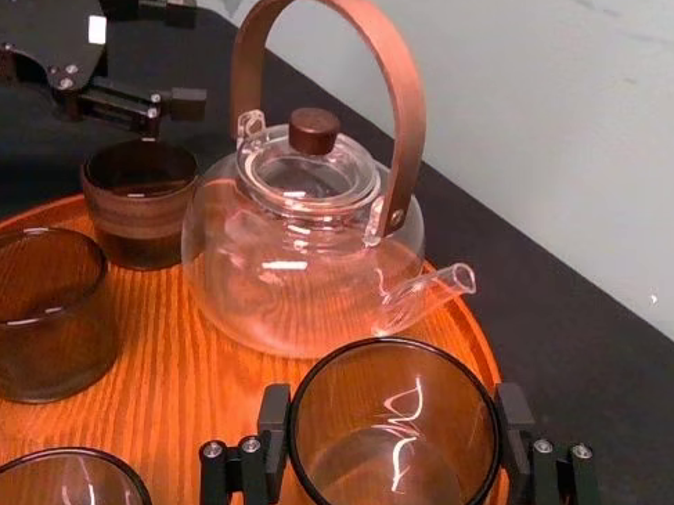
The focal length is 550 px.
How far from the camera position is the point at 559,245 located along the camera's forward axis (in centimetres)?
43.7

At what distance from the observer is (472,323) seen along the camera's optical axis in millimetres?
334

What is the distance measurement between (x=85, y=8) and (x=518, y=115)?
0.315m

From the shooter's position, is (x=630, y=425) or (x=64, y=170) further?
(x=64, y=170)

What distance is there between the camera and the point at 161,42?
670mm

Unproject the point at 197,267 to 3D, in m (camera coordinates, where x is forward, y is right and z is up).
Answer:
(0.304, -0.076, -0.008)

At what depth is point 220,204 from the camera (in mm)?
299

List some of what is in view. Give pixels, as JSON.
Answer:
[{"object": "glass", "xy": [392, 383]}]

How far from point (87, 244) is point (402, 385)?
181 mm

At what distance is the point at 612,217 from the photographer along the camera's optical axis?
39.2 cm

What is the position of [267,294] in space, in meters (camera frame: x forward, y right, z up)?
(0.286, -0.035, -0.021)

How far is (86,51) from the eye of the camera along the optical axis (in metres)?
0.295

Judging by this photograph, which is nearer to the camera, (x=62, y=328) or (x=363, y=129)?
(x=62, y=328)

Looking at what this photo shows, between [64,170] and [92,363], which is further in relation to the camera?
[64,170]

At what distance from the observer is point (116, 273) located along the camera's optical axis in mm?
353

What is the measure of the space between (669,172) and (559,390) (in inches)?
6.53

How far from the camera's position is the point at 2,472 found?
18.9 centimetres

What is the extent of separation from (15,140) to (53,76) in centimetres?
21.6
